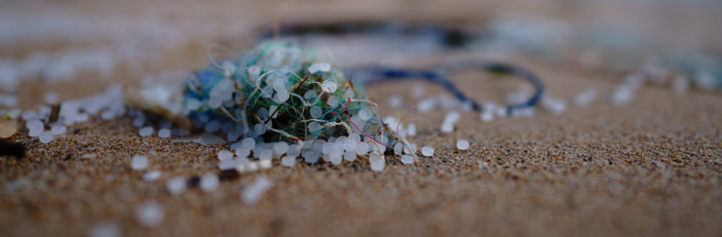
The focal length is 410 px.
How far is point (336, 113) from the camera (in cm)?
12.6
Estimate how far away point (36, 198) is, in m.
0.097
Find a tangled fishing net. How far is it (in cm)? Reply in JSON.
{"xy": [283, 99], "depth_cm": 11.9}
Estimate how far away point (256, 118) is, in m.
0.125
